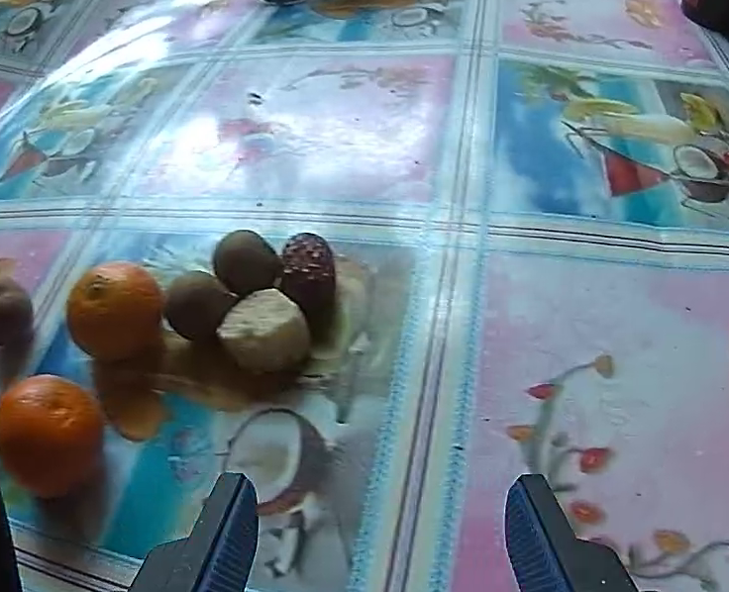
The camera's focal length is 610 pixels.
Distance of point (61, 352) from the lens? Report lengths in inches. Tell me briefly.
Point (61, 352) is at a depth of 7.8 in.

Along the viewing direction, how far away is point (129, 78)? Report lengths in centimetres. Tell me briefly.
In this image, the depth of point (129, 78) is roughly 33.8 cm.

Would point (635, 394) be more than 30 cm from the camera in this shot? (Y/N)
N.

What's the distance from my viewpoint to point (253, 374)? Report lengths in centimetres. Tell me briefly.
The z-distance from the camera to point (253, 374) is 18.5 cm.

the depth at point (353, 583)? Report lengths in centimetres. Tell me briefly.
Along the camera's viewing axis, point (353, 583) is 13.9 cm out.

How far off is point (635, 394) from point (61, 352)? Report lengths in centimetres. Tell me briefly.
distance from point (61, 352) to point (635, 394) is roughly 19.1 cm

